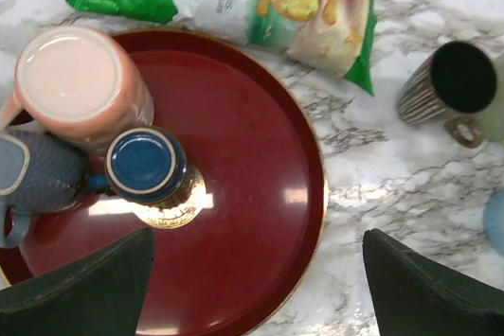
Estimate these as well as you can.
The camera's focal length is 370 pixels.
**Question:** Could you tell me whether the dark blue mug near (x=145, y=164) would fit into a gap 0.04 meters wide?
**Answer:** no

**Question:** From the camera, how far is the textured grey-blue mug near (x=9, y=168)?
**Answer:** 0.256 meters

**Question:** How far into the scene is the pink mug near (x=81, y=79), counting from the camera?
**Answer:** 0.266 meters

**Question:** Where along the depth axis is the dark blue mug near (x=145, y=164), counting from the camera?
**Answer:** 0.277 meters

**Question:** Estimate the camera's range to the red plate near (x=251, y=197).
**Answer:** 0.368 meters

